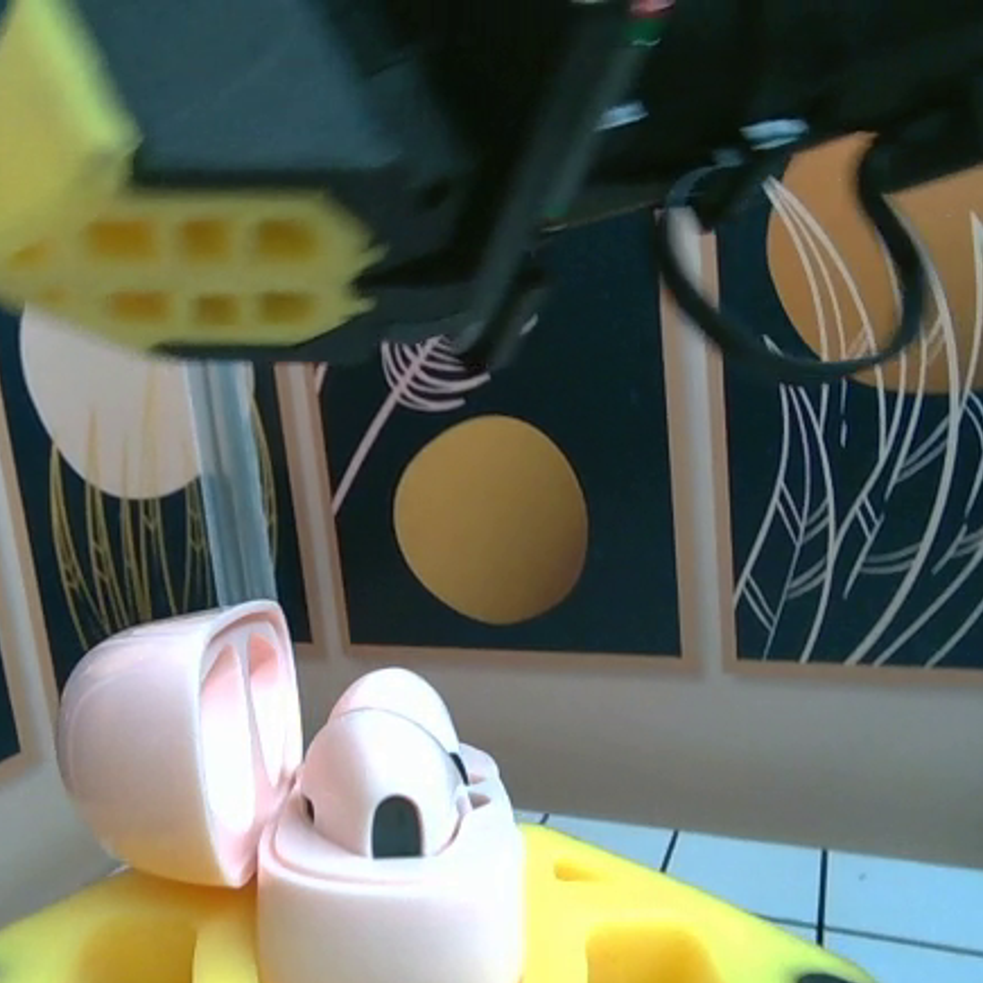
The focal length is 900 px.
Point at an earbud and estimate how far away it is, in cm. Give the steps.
Location: (383, 792)
Edges: (352, 849), (415, 724)
Size in pixels = √((415 - 352)² + (849 - 724)²) = 140 px
Actual size ≈ 1.0 cm
Distance from the camera = focal length · actual size / size in pixels = 900 · 1.0 / 140 = 6.4 cm
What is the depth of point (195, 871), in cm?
6.9
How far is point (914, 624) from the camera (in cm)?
63.3
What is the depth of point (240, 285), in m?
0.138
